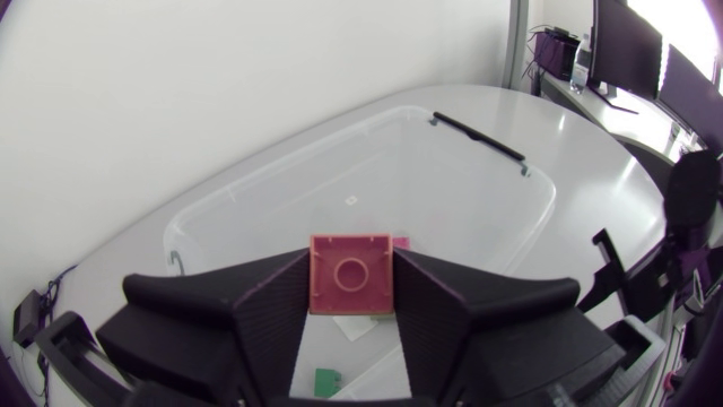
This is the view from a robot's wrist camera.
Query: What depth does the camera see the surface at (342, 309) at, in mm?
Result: It's 93 mm away.
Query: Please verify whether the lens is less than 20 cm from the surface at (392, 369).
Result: yes
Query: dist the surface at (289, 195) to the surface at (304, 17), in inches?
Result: Around 17.4 in, point to point.
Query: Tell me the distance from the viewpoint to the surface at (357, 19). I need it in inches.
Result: About 21.4 in.
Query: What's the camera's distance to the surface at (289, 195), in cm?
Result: The depth is 23.2 cm.
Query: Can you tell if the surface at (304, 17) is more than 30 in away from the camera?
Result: no
